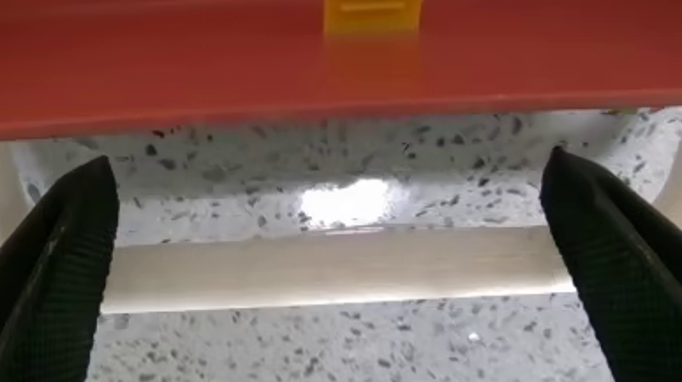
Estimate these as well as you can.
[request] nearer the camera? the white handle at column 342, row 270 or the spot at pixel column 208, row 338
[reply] the white handle at column 342, row 270
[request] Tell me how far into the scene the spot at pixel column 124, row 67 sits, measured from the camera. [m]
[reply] 0.087 m
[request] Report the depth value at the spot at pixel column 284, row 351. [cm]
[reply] 16.7 cm
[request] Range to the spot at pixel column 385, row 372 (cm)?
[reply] 17.4 cm
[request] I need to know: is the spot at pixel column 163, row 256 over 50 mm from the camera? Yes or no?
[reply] yes
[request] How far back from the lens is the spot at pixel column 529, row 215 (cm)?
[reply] 15.5 cm
